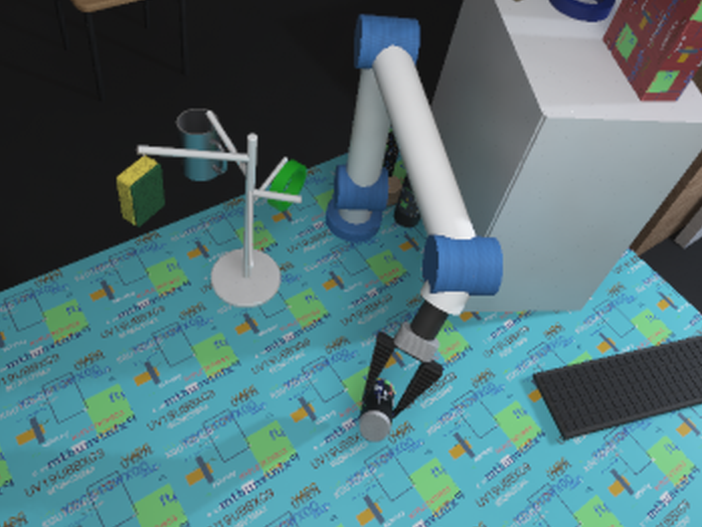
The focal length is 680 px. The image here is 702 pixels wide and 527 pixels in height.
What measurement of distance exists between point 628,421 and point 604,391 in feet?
0.215

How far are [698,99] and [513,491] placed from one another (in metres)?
0.713

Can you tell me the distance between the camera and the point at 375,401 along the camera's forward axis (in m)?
1.114

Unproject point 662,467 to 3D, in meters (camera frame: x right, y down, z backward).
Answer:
(0.562, 0.364, -1.264)

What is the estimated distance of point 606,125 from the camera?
3.260ft

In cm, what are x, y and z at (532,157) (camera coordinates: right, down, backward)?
(27.8, -16.4, -103.5)

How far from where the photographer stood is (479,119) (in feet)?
3.988

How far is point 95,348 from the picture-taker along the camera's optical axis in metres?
1.235

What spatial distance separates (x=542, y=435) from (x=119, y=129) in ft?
6.833

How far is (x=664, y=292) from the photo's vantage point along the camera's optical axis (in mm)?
1506

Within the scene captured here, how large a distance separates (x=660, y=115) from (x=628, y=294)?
578 mm

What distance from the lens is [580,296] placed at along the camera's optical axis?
4.583ft

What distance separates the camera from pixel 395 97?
1124mm

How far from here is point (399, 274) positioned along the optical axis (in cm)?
143.0

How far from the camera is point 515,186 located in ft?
3.563

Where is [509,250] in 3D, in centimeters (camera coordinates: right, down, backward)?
(28.8, -2.6, -123.4)
